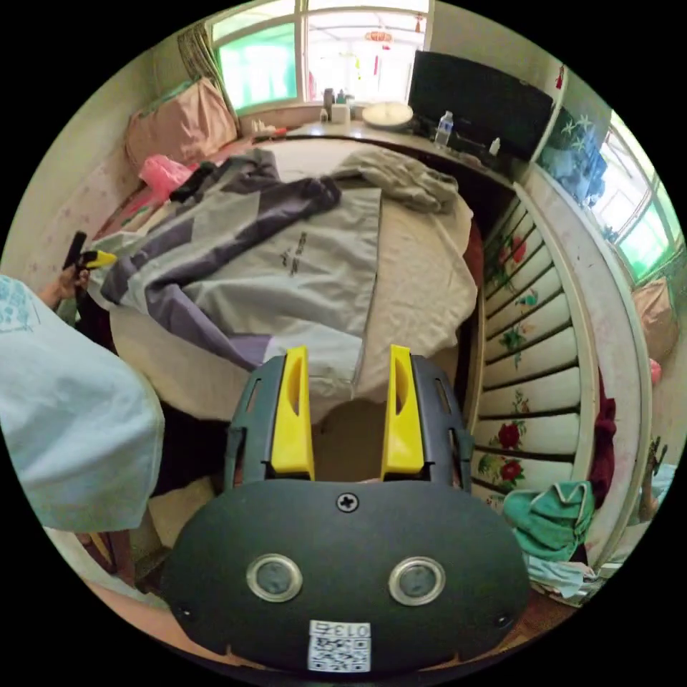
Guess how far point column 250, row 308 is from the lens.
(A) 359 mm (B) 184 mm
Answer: A
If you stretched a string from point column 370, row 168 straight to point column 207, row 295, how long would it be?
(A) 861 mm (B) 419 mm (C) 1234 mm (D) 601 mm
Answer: D
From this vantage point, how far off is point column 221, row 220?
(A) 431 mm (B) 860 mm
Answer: A
